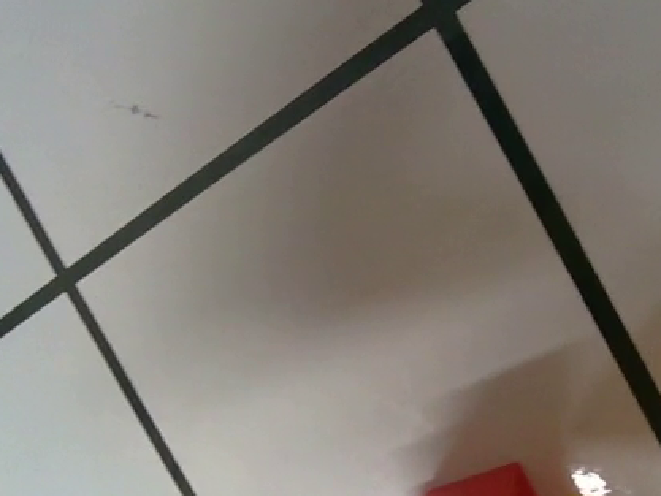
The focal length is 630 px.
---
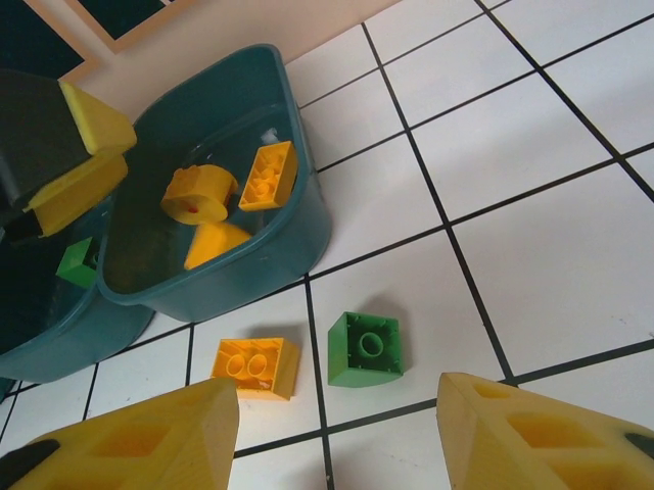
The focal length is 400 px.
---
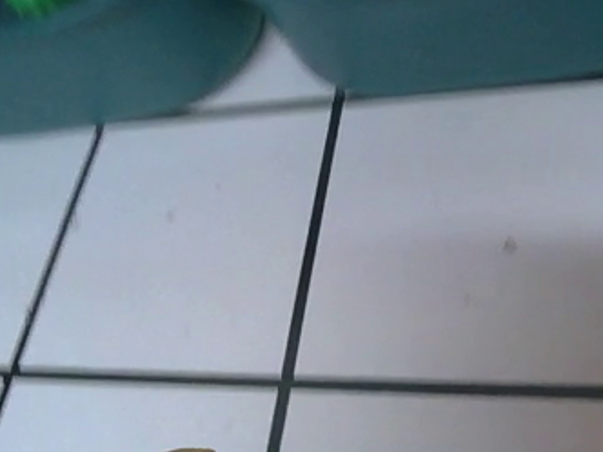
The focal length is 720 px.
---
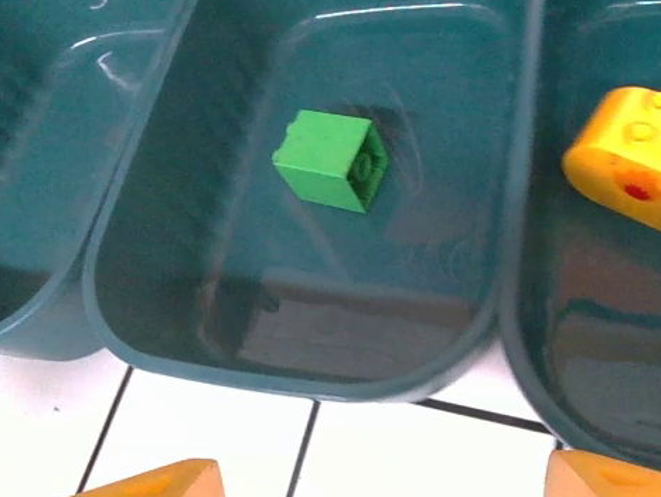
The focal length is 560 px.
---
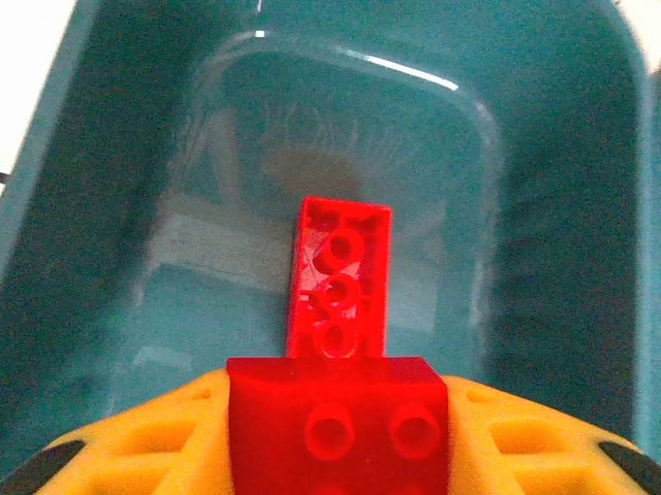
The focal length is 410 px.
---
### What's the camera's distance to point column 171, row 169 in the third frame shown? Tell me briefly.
Close to 26.7 cm.

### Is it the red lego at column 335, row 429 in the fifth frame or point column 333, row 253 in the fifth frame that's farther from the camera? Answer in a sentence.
The farther one is point column 333, row 253 in the fifth frame.

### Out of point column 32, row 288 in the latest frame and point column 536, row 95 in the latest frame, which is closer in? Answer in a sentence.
Point column 32, row 288 in the latest frame is nearer.

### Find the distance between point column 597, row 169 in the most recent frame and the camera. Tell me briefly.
13.5 cm from the camera.

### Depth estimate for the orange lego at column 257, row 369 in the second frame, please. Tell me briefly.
23.8 cm.

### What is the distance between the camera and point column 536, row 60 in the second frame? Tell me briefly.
About 29.1 cm.

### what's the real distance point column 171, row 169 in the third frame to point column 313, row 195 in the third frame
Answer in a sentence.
I'd say 6.0 cm.

